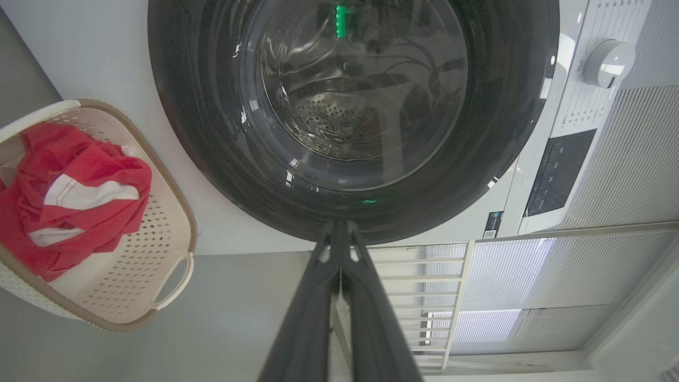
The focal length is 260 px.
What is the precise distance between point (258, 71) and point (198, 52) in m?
0.082

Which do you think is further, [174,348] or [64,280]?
[174,348]

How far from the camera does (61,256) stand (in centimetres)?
30.4

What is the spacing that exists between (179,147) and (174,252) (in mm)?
183

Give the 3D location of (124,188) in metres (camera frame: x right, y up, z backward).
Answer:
(-0.261, -0.005, -0.313)

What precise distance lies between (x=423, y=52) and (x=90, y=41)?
1.453ft

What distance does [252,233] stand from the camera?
1.669 ft

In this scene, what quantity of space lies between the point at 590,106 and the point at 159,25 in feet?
1.797

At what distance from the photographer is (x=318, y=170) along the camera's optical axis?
17.26 inches

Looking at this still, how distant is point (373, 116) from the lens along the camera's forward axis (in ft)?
1.289

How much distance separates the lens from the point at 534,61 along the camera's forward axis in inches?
10.45

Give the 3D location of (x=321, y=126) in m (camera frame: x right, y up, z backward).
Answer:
(-0.026, 0.090, -0.412)

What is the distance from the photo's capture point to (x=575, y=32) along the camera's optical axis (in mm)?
285

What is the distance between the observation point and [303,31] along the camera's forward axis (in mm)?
349

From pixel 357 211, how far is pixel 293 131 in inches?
6.46

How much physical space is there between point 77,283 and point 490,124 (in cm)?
61.9

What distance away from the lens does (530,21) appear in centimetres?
24.9

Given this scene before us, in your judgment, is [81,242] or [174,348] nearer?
[81,242]

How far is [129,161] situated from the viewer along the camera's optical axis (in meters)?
0.318

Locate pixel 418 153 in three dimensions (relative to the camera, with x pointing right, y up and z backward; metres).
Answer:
(0.120, 0.045, -0.388)

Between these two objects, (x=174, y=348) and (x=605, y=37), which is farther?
(x=174, y=348)
